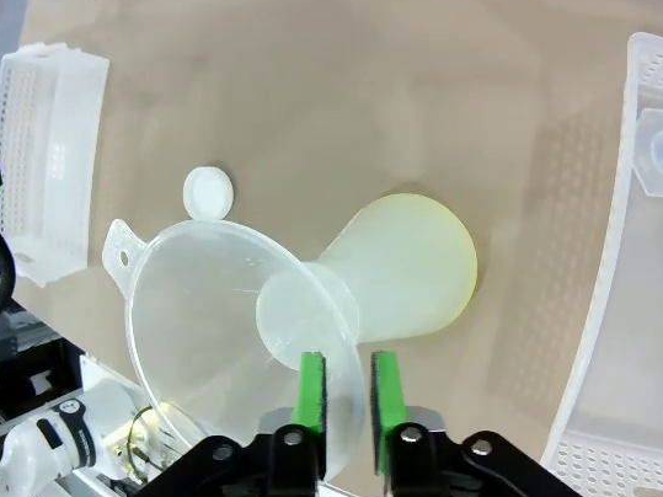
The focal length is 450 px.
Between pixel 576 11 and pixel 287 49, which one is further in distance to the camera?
pixel 287 49

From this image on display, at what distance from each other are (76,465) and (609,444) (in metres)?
0.76

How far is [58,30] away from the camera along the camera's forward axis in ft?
1.68

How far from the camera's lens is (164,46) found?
41.5cm

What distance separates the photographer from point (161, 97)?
0.42 meters

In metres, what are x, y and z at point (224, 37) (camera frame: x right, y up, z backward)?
(-0.101, 0.201, -0.381)

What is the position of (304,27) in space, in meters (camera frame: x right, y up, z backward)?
(-0.023, 0.187, -0.344)

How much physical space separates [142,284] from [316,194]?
0.22 metres

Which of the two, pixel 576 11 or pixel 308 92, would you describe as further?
pixel 308 92

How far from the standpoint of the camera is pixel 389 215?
0.31 m

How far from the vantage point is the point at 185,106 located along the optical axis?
1.345 ft

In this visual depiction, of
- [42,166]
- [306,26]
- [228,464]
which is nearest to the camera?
[228,464]

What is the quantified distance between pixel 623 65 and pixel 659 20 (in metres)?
0.05

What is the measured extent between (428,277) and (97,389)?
68.4 cm

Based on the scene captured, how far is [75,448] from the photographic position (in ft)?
1.96

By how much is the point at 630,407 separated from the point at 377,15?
0.36m

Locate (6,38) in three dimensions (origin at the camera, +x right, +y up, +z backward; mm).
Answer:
(-2320, 1526, -2308)

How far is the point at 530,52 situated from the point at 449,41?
6.0 cm

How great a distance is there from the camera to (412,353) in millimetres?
339

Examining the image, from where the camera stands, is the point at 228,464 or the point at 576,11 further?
the point at 576,11

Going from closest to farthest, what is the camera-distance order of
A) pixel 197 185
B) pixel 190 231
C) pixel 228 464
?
pixel 228 464, pixel 190 231, pixel 197 185

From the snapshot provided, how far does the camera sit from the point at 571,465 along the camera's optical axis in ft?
0.83

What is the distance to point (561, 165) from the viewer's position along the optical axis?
0.27m
